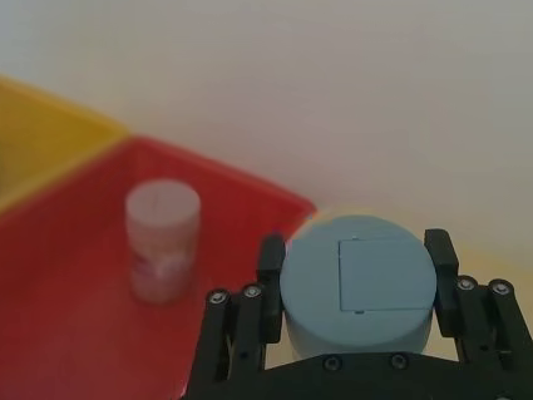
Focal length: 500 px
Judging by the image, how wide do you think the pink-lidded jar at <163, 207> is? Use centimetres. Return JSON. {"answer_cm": 4.4}
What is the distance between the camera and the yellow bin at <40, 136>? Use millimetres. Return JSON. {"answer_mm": 469}
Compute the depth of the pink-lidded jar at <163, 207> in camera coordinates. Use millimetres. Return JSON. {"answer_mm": 341}
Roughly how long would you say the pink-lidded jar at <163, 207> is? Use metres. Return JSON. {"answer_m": 0.090}
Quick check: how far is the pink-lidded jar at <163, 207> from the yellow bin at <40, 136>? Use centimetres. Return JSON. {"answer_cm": 21.2}
